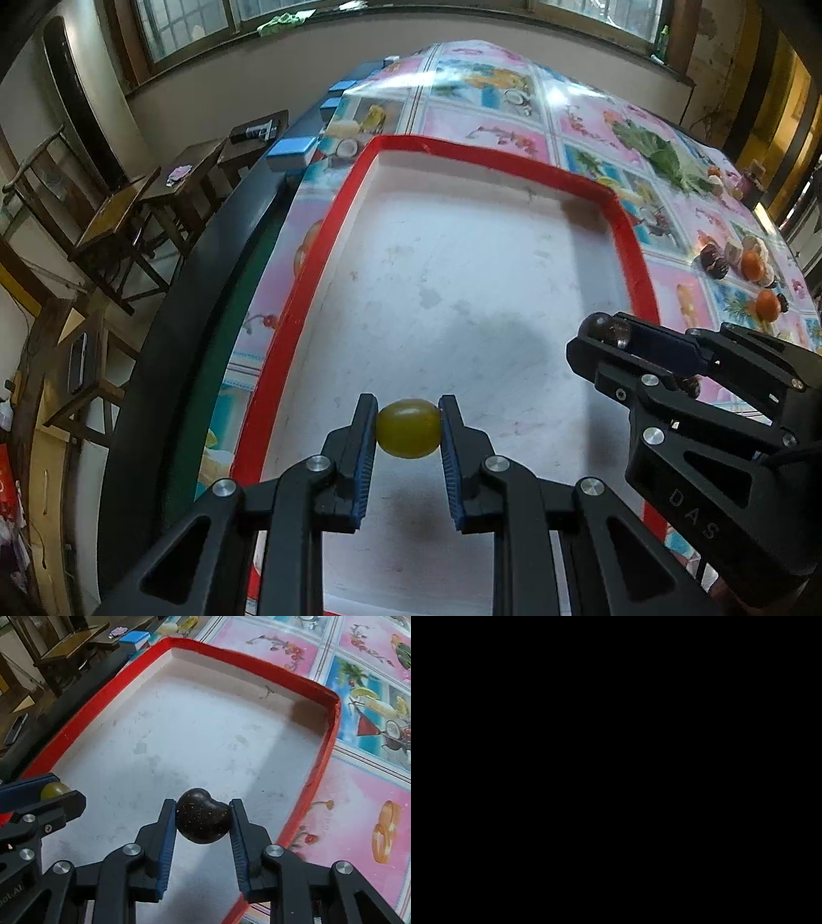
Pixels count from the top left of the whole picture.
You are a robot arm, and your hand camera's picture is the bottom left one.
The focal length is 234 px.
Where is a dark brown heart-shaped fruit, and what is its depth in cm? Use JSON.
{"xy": [203, 821], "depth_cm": 10.6}
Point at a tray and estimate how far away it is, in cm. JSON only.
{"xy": [248, 661], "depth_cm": 20.6}
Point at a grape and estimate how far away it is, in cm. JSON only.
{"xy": [54, 790], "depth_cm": 13.2}
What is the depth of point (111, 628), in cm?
114.7
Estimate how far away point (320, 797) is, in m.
0.154
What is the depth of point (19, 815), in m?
0.091
